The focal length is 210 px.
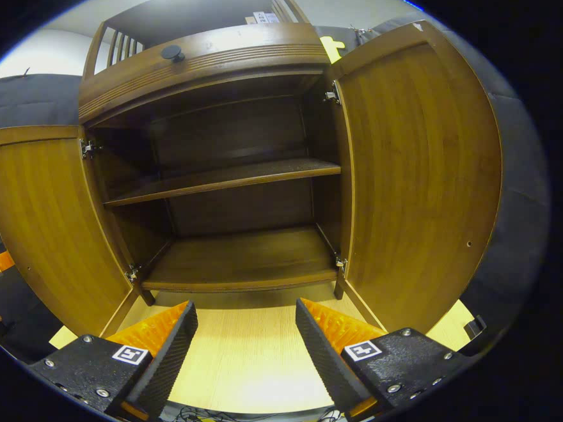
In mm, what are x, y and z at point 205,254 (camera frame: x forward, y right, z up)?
(607, -239, -161)

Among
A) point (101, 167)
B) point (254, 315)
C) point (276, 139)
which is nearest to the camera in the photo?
point (101, 167)

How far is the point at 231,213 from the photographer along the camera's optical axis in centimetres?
73.4

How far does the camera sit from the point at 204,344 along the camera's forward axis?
0.368m

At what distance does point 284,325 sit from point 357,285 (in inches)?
8.32

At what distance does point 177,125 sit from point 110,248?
19.68 inches

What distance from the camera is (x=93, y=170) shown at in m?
0.309

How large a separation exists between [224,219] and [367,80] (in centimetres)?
67.3

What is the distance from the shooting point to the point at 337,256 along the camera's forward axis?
470mm

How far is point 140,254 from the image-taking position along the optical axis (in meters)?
0.478

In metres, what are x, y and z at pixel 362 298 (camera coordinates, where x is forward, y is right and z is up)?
(0.357, 0.171, -0.195)

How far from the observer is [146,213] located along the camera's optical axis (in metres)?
0.546

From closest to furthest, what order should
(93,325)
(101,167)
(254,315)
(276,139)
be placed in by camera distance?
(93,325) → (101,167) → (254,315) → (276,139)

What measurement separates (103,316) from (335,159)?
0.649m

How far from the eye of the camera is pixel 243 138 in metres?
0.634

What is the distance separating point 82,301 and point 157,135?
0.635 meters

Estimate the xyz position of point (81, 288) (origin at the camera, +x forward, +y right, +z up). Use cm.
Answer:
(22.8, -38.5, -18.1)

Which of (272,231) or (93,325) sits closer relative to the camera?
(93,325)

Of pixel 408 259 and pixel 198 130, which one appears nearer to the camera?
pixel 408 259

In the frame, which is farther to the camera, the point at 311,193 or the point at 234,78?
the point at 311,193

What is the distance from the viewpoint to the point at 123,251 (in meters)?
0.402

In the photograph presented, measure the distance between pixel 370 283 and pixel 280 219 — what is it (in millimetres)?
480

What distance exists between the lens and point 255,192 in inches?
28.19
